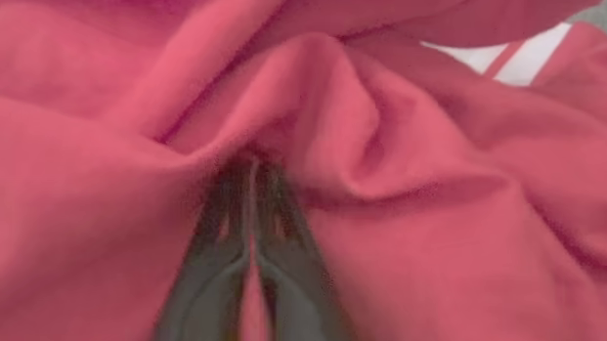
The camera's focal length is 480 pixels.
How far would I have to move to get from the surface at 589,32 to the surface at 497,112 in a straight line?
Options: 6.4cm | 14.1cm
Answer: 6.4cm
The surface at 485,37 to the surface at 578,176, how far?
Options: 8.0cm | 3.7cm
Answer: 3.7cm
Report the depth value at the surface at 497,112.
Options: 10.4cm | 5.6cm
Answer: 10.4cm
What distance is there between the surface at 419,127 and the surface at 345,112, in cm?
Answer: 1.4cm.
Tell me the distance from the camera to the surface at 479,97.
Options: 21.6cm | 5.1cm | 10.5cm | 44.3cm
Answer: 10.5cm
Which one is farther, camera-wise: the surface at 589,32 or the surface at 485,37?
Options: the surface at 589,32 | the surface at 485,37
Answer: the surface at 589,32
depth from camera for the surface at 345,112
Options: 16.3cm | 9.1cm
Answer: 9.1cm
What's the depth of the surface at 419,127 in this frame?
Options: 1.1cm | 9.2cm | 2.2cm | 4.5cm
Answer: 9.2cm
